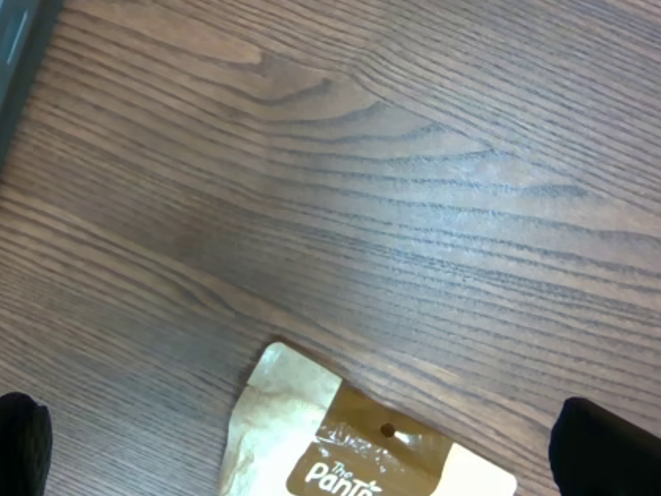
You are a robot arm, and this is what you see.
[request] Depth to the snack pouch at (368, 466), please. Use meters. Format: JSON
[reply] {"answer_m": 0.273}
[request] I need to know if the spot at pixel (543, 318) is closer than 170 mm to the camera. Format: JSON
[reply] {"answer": false}
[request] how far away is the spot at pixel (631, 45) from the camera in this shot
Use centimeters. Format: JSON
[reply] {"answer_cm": 27.7}
